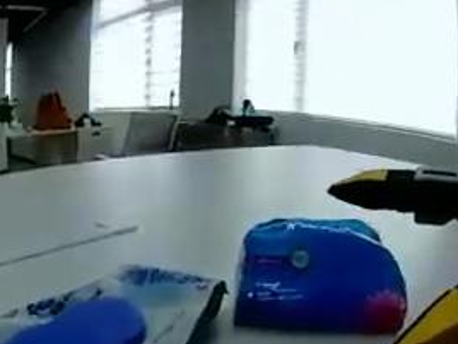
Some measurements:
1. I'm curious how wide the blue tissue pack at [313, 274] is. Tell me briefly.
About 8.7 cm.
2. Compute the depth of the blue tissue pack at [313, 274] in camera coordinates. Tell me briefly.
Looks like 26.4 cm.
